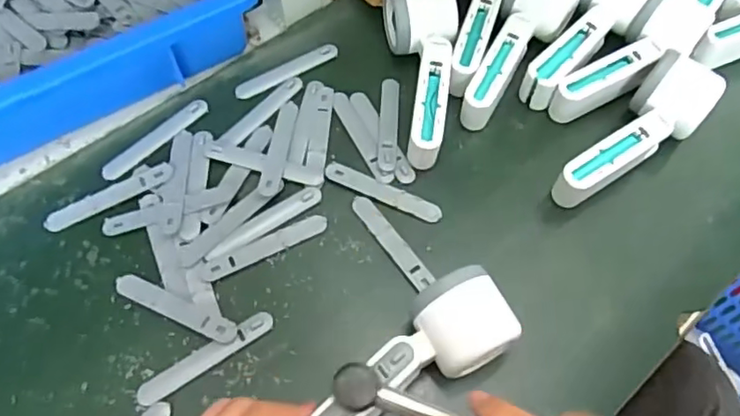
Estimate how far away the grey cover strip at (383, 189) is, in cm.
46.7
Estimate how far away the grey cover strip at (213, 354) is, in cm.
40.4
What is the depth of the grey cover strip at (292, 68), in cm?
51.1
